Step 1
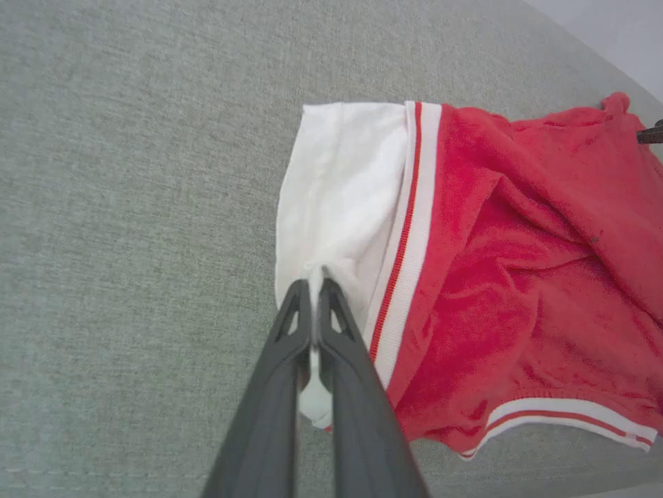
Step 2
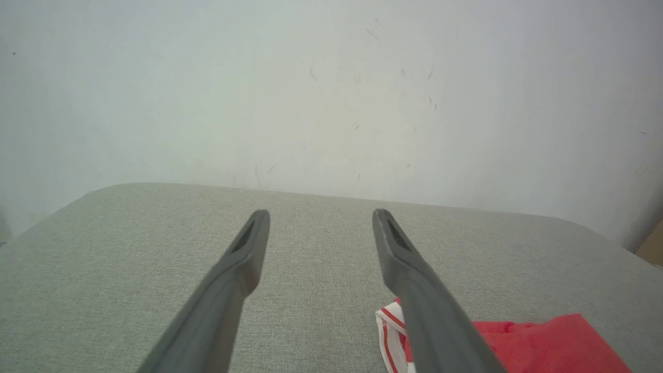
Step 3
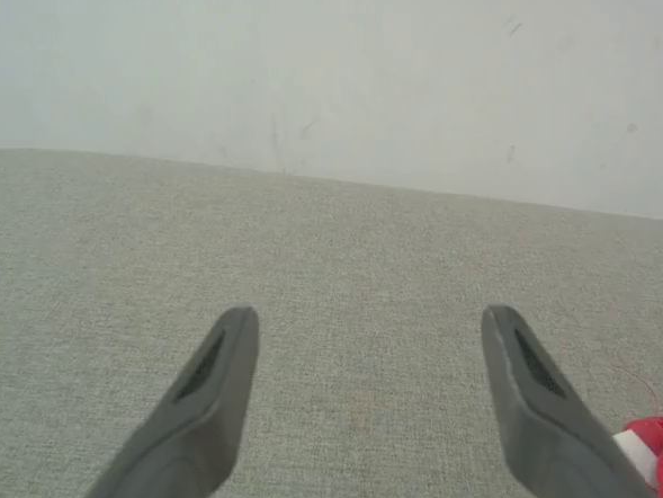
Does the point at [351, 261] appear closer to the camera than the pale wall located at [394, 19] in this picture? yes
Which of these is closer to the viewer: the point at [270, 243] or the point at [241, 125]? Pretty sure it's the point at [270, 243].
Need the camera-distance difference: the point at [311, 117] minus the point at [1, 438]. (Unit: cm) 41.4 centimetres behind.
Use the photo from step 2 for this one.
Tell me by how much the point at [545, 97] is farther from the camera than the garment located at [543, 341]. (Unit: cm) Around 38.9 centimetres deeper.
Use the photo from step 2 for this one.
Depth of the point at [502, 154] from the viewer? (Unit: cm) Roughly 68.1 centimetres from the viewpoint.
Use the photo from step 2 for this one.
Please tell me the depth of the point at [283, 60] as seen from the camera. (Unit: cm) It's 55.7 centimetres away.
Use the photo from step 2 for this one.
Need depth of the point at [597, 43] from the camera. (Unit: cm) The depth is 56.4 centimetres.
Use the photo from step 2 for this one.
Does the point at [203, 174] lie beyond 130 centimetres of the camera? no
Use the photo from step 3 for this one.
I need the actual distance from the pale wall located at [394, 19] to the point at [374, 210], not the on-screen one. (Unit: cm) Roughly 25.7 centimetres.
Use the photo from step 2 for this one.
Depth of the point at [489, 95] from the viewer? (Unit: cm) Close to 61.0 centimetres.
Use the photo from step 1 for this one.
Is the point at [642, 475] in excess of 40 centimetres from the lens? no
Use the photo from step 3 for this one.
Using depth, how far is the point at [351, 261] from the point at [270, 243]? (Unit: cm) It comes to 5.5 centimetres.
